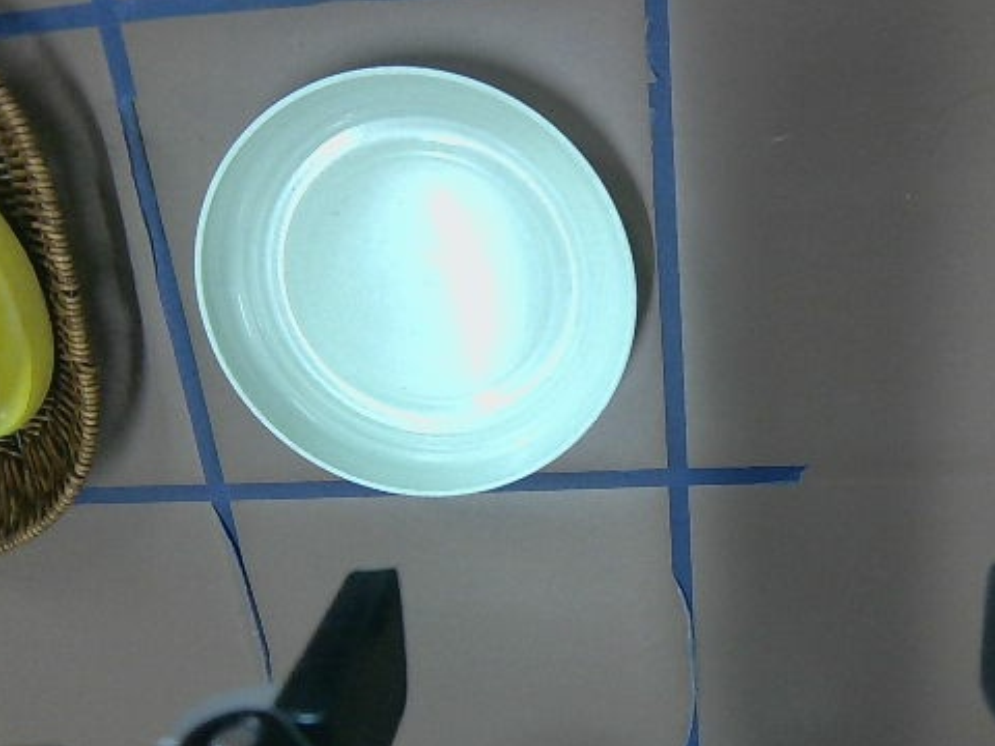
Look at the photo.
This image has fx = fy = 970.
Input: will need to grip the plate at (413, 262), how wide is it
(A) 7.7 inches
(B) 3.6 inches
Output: (A)
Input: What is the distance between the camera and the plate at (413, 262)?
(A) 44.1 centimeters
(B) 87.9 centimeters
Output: (A)
